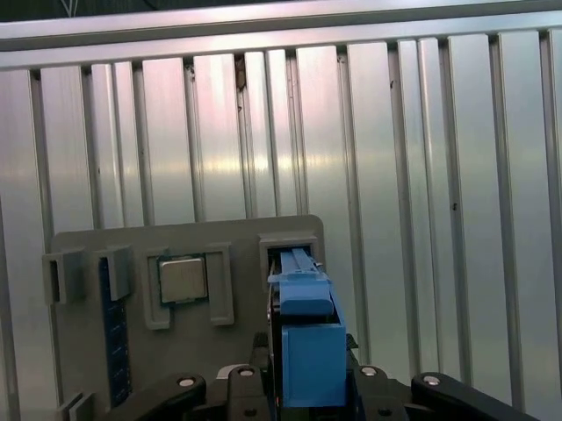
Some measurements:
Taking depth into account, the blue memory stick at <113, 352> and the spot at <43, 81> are 214 millimetres apart.
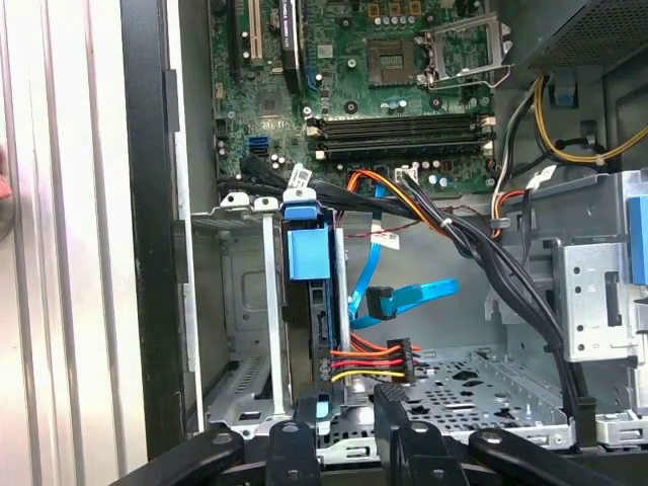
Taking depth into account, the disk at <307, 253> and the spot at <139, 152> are 97 millimetres apart.
